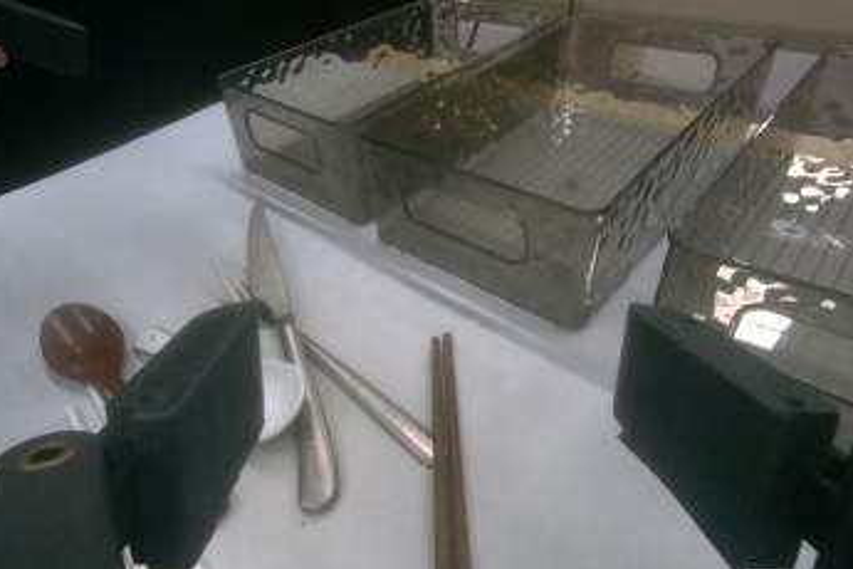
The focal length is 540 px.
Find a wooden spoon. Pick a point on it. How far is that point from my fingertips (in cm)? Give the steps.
Where the fingertips would meet: pixel (432, 328), depth ≈ 11.2 cm
Wooden spoon: pixel (82, 337), depth ≈ 28.9 cm
Forward = object depth − fingertip depth = 28.9 − 11.2 = 17.7 cm
Right of the fingertips ≈ -17.5 cm
Down from the fingertips ≈ 1.5 cm
Total distance = √(forward² + right² + down²) = √(17.7² + (-17.5)² + 1.5²) = 24.9 cm
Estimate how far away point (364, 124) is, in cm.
33.5
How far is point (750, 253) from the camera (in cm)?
31.5
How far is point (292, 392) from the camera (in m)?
0.250
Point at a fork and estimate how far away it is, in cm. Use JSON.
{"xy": [389, 414], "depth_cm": 25.9}
